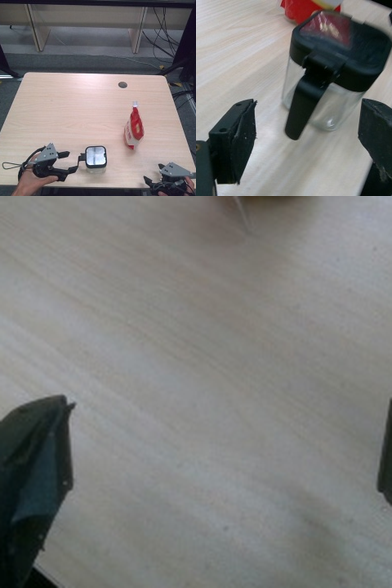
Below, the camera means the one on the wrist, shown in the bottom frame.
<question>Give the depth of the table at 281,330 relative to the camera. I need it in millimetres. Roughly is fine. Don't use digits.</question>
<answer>one hundred fifty-five millimetres</answer>
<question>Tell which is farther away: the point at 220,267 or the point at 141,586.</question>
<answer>the point at 220,267</answer>
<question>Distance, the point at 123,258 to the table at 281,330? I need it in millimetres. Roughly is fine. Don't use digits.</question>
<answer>sixty-six millimetres</answer>
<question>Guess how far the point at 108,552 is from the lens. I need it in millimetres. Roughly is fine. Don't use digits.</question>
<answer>one hundred eighteen millimetres</answer>
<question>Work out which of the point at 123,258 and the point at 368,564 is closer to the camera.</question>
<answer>the point at 368,564</answer>
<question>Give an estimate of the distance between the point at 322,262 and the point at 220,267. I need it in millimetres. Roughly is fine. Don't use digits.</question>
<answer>forty millimetres</answer>
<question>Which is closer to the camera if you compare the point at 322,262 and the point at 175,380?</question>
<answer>the point at 175,380</answer>
